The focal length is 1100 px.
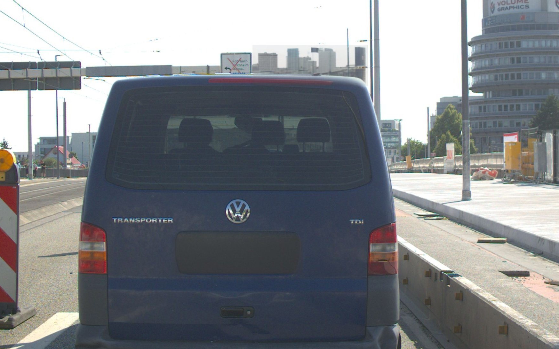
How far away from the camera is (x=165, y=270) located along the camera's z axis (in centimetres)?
582

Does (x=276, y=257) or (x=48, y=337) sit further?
(x=48, y=337)

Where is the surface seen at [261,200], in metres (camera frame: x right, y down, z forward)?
(-0.09, 0.13, 5.78)

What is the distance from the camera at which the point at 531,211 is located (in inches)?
904

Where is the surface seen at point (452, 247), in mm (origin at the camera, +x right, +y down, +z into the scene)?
(2686, 1134, 17050)

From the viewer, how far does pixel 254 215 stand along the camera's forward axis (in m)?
5.79

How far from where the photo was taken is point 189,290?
5.80 meters

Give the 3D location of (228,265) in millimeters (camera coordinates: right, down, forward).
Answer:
(-272, 482, 5844)

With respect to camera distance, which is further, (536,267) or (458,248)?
(458,248)

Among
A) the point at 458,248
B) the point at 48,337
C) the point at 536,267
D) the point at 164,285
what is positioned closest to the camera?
the point at 164,285

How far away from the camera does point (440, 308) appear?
9547 millimetres

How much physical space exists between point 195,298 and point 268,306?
39cm

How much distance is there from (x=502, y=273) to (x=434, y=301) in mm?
4387

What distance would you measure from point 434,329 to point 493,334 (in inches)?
85.5

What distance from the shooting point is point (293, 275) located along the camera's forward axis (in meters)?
5.82

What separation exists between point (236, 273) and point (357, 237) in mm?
667

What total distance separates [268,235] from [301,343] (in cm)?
59

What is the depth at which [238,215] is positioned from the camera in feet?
19.0

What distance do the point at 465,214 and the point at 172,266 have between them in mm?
19801

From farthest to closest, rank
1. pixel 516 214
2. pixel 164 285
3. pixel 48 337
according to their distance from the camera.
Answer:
pixel 516 214, pixel 48 337, pixel 164 285

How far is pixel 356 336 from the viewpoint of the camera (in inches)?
228

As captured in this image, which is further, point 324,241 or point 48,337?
point 48,337

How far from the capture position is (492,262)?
15.0 m
